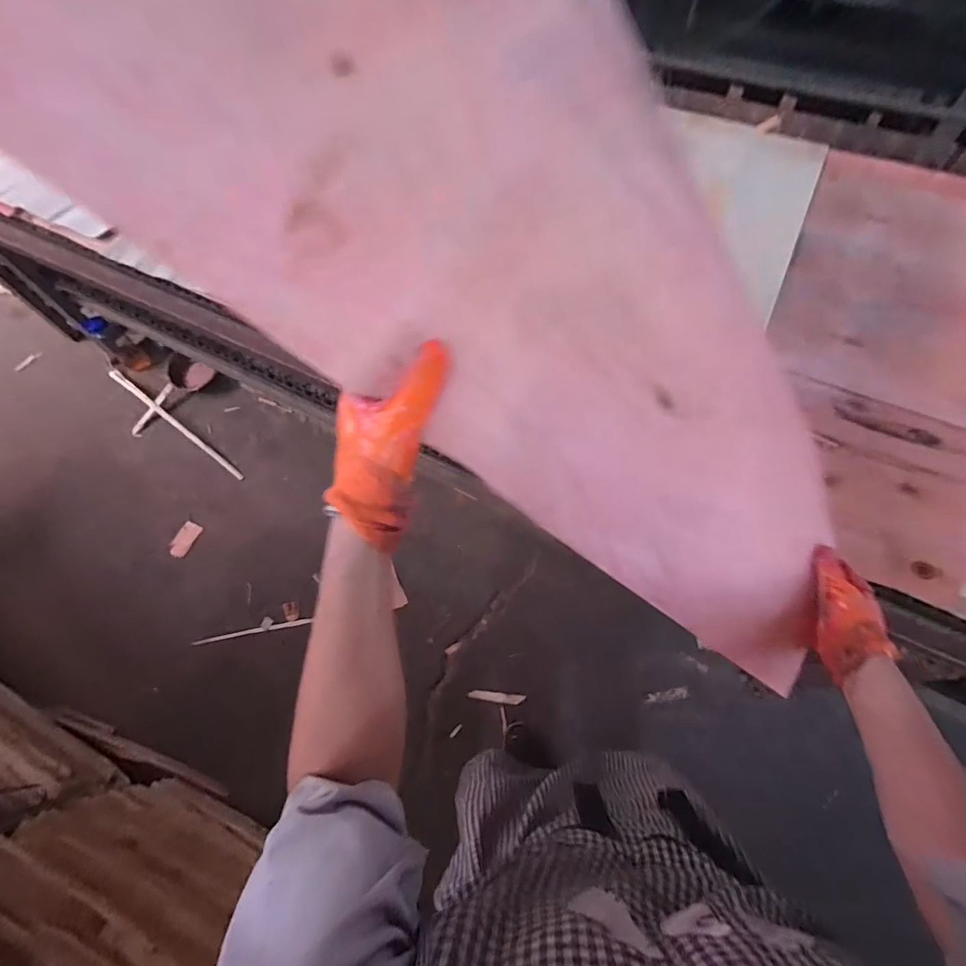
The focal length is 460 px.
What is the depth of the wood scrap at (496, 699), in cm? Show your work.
Endpoints: (467, 695), (524, 701)
True size ≈ 17.7 cm
Size in pixels = √((524 − 467)² + (701 − 695)²) = 57 px
Distance from the camera = focal length × true size ÷ size in pixels = 460 × 17.7 ÷ 57 = 142.8 cm
